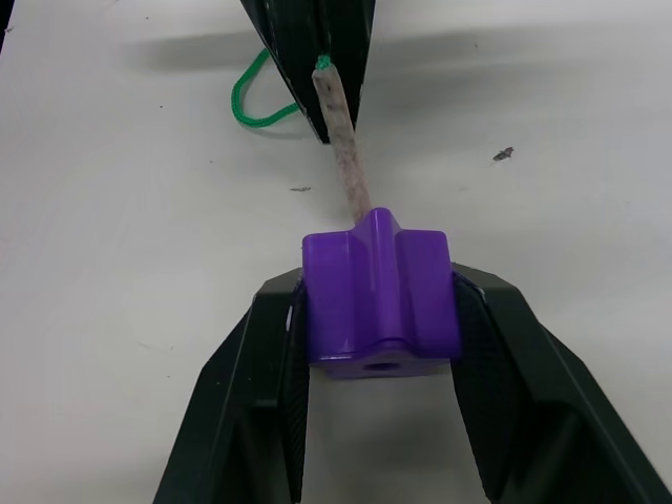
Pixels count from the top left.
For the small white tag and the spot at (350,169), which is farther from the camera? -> Not found.
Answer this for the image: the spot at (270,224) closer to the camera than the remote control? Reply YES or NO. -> Can't see any remote control.
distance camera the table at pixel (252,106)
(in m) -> 0.130 m.
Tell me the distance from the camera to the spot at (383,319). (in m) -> 0.072 m.
